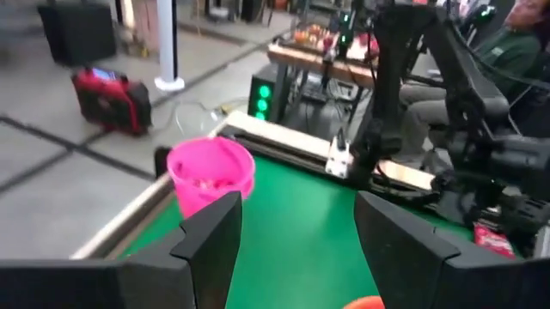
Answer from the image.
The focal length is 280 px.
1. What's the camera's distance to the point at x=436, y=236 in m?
approx. 0.07 m
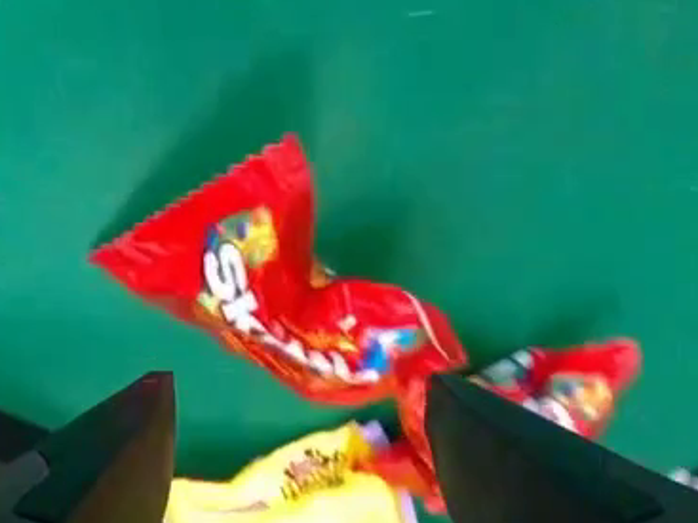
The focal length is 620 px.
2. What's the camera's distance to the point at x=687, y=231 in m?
approx. 0.17 m
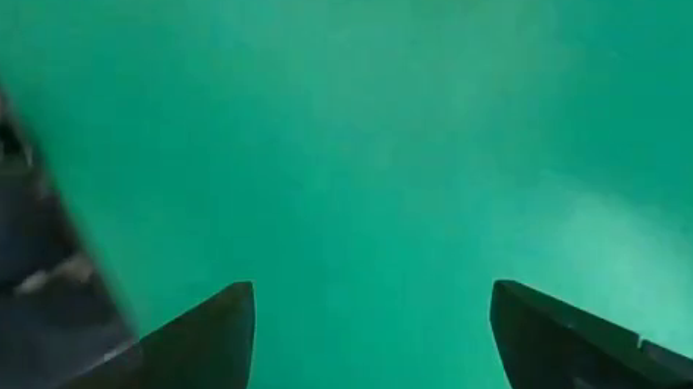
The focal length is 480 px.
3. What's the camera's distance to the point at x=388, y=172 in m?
approx. 0.25 m
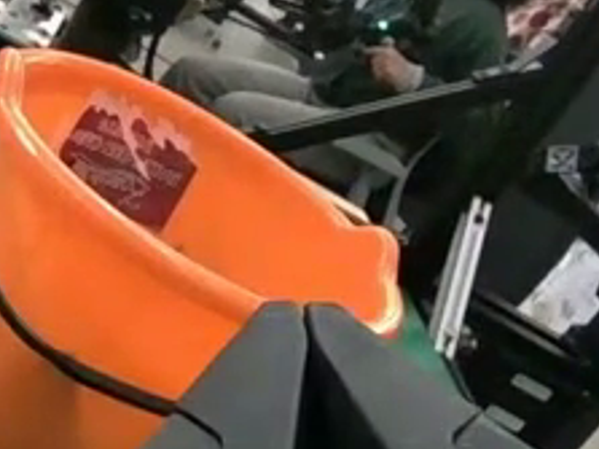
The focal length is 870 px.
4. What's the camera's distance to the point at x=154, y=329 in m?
approx. 0.25 m
